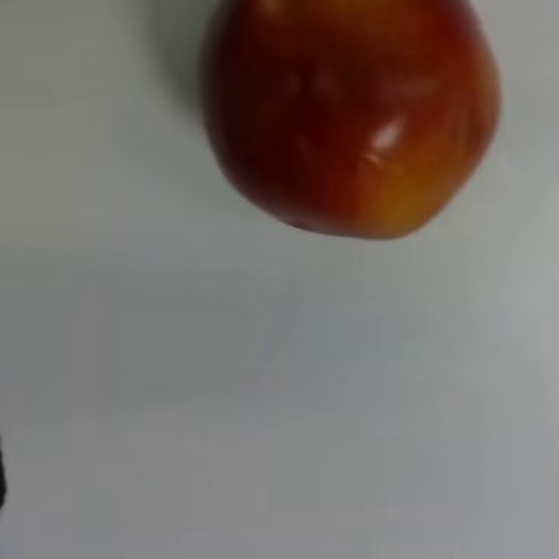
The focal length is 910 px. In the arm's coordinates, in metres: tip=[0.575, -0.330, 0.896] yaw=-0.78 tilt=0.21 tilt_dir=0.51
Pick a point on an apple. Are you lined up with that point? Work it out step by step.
Apple: at (349, 78)
Where the gripper would land: (344, 205)
Error right in the picture ≈ -0.001 m
Error up in the picture ≈ 0.041 m
Picture right, in the arm's axes = (cos(yaw), sin(yaw)) = (cos(-0.78), sin(-0.78)) = (0.711, -0.703)
Picture up, in the arm's axes = (-sin(yaw), cos(yaw)) = (0.703, 0.711)
Move = error right × picture right + error up × picture up = -0.001 × (0.711, -0.703) + 0.041 × (0.703, 0.711) = (0.028, 0.030) m
Goal = tip + move = (0.575, -0.330) + (0.028, 0.030) = (0.603, -0.300) m
Distance to move = √(0.028² + 0.030²) = 0.041 m
Lined up (within 0.02 m)? 0.041 ≥ 0.02, so no
